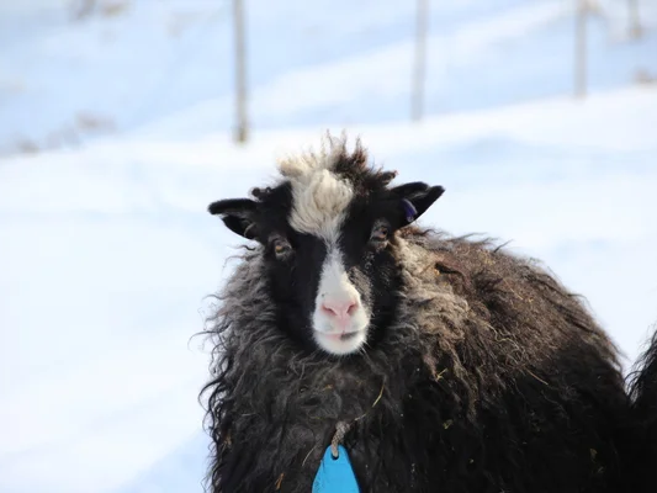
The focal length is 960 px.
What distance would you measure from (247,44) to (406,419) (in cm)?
3879

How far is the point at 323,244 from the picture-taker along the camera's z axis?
4648 millimetres

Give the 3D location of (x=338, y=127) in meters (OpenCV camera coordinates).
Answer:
(0.30, -3.64, 29.50)

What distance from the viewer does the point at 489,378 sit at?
485 cm

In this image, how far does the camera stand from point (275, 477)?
4.81 m

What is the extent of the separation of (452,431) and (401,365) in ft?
1.34

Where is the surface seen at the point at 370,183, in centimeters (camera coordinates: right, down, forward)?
(21, -32, 487)

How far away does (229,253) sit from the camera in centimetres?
1135

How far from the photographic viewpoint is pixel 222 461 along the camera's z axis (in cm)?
506

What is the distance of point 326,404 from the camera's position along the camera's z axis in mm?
4789

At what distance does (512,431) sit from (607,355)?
48.5 inches

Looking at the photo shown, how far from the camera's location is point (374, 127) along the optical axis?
78.7ft

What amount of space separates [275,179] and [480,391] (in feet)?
4.94

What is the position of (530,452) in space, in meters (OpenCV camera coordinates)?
(1.00, 1.02, 4.79)

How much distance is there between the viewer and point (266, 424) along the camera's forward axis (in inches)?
192

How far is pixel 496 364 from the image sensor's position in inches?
193

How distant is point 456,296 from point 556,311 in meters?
0.93

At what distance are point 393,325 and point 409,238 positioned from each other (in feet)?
1.87
